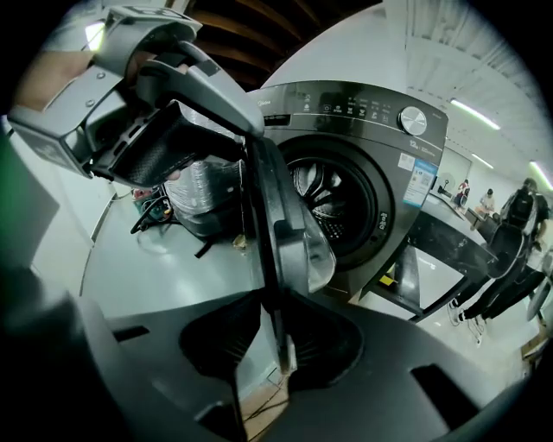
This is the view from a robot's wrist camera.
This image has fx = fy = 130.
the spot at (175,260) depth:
32 in
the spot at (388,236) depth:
12 in
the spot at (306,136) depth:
11 in
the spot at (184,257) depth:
33 in
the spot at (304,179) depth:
15 in
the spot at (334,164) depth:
12 in
